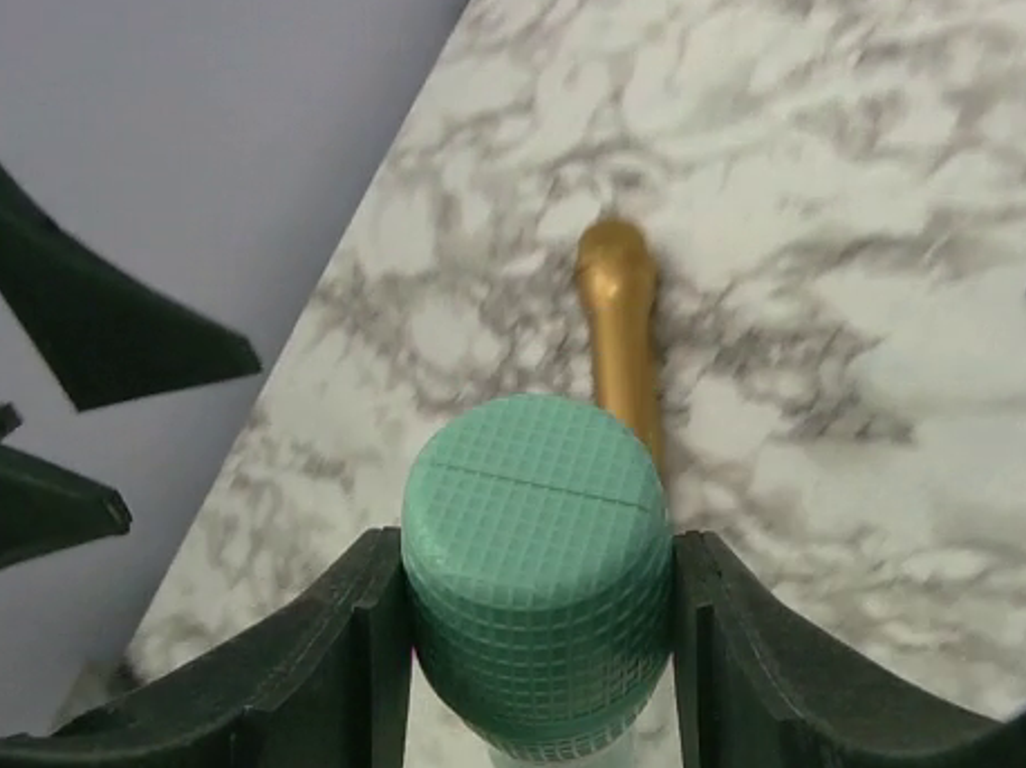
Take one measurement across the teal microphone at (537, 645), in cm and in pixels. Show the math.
True size ≈ 3.7 cm
Endpoints: (417, 645), (668, 645)
Size in pixels = 668 − 417 = 251 px
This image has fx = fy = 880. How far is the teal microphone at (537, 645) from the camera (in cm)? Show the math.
Distance from the camera = focal length × true size / size in pixels = 880 × 3.7 / 251 = 13.0 cm
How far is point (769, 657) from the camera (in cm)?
8.7
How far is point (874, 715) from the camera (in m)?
0.07
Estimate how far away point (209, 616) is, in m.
0.68
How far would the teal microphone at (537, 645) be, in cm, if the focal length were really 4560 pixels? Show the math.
Distance from the camera = focal length × true size / size in pixels = 4560 × 3.7 / 251 = 67.2 cm
